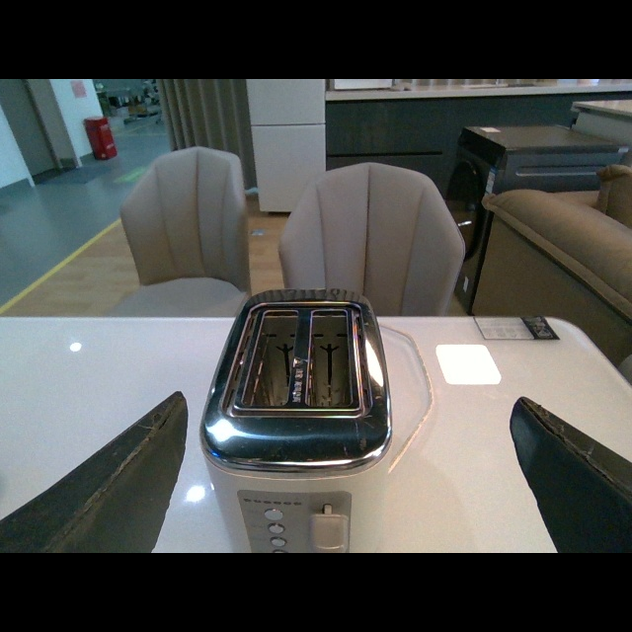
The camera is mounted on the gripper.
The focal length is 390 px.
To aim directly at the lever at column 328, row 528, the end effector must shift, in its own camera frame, down.
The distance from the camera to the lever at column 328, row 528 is 29.8 centimetres.
